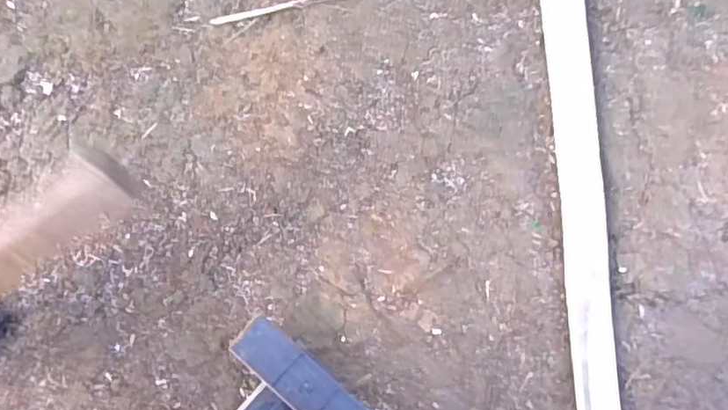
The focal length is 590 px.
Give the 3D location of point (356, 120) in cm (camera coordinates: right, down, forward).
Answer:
(-0.8, -7.1, 51.1)

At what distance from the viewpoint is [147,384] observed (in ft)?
1.462

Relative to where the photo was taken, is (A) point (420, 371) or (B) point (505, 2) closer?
(A) point (420, 371)

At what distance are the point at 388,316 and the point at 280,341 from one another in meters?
0.098

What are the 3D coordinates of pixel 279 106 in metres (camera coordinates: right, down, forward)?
(-0.072, -0.082, 0.499)

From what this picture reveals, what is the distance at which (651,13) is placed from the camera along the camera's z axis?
0.563 meters

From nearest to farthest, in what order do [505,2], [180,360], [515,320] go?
[180,360]
[515,320]
[505,2]

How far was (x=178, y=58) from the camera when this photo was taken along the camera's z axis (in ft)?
1.624

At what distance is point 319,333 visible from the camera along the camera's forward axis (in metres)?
0.470

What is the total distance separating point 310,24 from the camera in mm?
518

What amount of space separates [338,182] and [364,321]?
11.7 centimetres

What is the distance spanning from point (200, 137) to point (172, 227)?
3.06 inches

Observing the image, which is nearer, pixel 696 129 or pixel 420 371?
pixel 420 371

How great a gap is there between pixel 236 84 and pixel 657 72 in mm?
360

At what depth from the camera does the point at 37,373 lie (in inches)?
17.18

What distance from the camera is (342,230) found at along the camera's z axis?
0.493m

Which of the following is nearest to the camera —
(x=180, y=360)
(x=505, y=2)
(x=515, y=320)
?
(x=180, y=360)

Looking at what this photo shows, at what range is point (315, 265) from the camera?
48.4 centimetres

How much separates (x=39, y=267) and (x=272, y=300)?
0.190m

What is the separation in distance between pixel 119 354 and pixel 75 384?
0.136 feet

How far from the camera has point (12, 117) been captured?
466mm

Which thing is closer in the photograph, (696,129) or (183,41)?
(183,41)

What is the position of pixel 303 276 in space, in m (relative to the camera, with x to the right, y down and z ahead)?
(-0.050, 0.059, 0.481)
